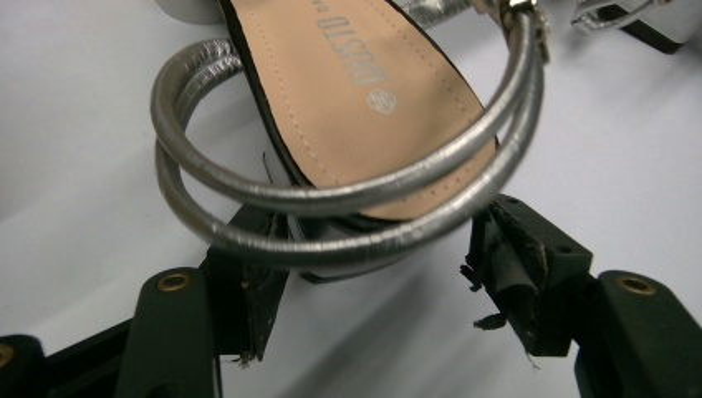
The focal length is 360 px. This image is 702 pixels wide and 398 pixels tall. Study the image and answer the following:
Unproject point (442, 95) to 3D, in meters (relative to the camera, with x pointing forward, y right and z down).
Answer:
(0.089, 0.023, -0.026)

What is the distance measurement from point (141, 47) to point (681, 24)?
0.28 metres

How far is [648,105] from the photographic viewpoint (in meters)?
0.17

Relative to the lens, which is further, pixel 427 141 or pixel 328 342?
pixel 328 342

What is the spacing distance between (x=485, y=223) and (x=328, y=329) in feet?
0.19

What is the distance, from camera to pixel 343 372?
10.5 cm

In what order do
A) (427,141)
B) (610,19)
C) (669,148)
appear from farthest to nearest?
(610,19) > (669,148) > (427,141)

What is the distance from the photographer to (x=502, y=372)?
4.33 inches

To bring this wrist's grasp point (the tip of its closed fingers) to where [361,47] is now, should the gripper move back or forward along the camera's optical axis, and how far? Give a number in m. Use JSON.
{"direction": "back", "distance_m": 0.019}

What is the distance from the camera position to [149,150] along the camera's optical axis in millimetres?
132

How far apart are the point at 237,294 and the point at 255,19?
71mm

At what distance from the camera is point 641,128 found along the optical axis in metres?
0.16

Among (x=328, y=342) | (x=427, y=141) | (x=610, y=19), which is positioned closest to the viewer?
(x=427, y=141)

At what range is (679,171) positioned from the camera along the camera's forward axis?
15.5cm

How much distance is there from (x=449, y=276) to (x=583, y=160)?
0.08 meters

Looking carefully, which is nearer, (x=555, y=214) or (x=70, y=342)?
(x=70, y=342)

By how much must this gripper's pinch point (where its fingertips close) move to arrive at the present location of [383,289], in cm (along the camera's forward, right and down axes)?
(0.4, 0.1, 2.2)

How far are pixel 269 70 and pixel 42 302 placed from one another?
96 mm

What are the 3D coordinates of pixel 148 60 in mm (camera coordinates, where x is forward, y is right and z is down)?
(151, -86, -58)

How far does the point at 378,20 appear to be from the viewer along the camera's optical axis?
0.330 ft

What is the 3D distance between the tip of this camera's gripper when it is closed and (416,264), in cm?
2.2

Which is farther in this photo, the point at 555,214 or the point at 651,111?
the point at 651,111

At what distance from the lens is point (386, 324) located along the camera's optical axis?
11.3 centimetres

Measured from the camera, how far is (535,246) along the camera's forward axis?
7.2 cm

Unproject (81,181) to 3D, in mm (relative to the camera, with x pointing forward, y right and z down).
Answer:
(123, -93, -6)

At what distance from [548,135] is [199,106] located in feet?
0.48

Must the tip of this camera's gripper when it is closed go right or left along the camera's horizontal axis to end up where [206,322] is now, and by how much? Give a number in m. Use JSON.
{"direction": "left", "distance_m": 0.032}
